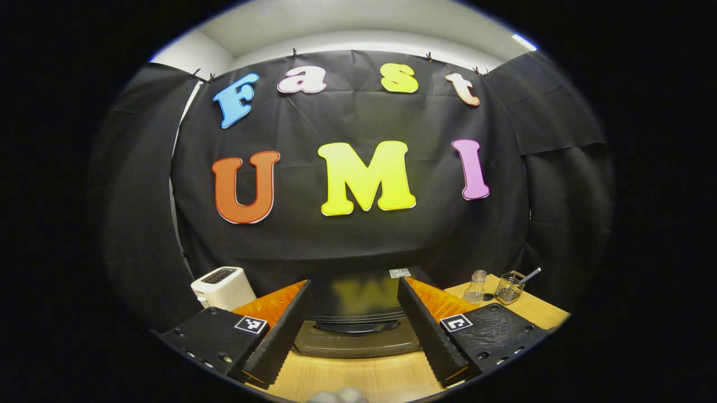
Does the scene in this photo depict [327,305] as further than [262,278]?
No

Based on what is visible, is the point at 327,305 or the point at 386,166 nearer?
the point at 327,305

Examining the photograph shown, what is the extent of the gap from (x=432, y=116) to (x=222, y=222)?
3.220ft

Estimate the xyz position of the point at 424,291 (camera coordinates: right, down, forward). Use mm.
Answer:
(49, 70, 108)

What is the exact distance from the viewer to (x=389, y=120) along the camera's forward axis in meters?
0.64

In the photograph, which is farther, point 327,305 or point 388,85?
point 388,85

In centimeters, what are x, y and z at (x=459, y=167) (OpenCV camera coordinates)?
(40.5, -17.3, 61.2)

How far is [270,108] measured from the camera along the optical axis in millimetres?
573

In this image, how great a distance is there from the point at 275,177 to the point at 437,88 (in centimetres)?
87.0

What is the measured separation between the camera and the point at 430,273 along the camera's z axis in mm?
603

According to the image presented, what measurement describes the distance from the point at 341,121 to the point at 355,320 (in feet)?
2.28

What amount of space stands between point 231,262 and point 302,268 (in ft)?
0.98

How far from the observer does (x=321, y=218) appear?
1.932ft

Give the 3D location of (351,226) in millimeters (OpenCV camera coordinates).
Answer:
(-17, 79, 595)

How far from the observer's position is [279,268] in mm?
558

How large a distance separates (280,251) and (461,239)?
683mm

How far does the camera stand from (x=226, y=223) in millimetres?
540

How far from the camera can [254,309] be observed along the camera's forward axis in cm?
7.9

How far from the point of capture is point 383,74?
2.053ft

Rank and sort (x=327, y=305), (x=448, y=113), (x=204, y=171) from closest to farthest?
1. (x=327, y=305)
2. (x=204, y=171)
3. (x=448, y=113)

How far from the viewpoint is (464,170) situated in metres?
0.61

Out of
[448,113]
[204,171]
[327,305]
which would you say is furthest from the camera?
[448,113]

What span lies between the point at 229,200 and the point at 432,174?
77.3cm
